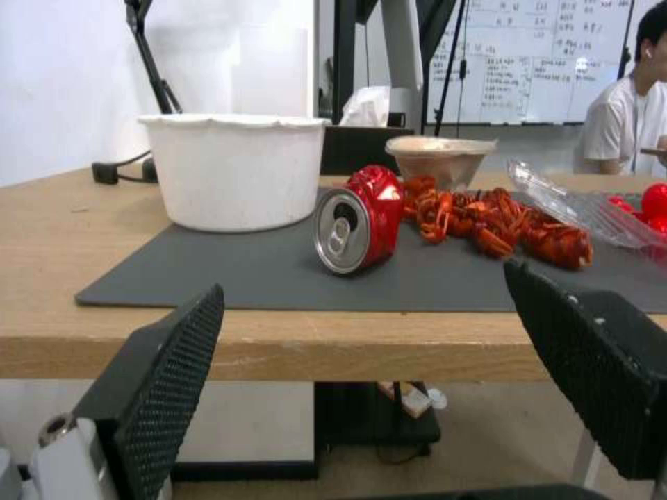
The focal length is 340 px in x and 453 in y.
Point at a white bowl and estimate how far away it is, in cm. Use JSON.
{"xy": [235, 172], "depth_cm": 34.2}
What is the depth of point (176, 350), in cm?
8.5
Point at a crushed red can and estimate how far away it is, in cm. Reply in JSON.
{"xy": [358, 216], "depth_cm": 27.0}
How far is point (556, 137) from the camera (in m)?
2.663
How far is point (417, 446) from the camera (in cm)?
119.3
